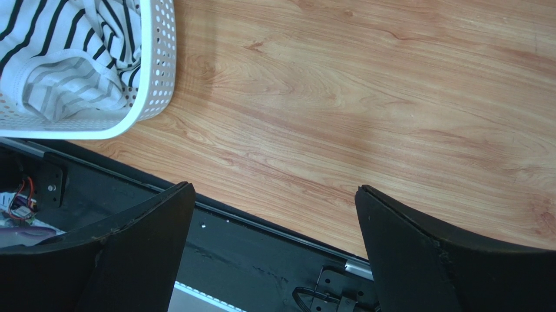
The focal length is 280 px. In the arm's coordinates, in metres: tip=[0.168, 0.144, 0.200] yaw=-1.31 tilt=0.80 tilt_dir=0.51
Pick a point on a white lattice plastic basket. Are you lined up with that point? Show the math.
White lattice plastic basket: pixel (155, 49)
Where the gripper would land if lowered straight down: (315, 152)
Gap right in the picture: about -0.156 m
Gap up in the picture: about 0.112 m
Picture right, in the arm's axes = (cos(yaw), sin(yaw)) = (cos(-1.31), sin(-1.31)) = (0.258, -0.966)
Picture up, in the arm's axes = (-sin(yaw), cos(yaw)) = (0.966, 0.258)
Move = gap right * picture right + gap up * picture up = -0.156 * (0.258, -0.966) + 0.112 * (0.966, 0.258) = (0.068, 0.180) m
New position = tip + move = (0.168, 0.144) + (0.068, 0.180) = (0.236, 0.324) m
Length of the move = sqrt(0.068^2 + 0.180^2) = 0.192 m
Lined up (within 0.02 m)? 0.192 >= 0.02, so no
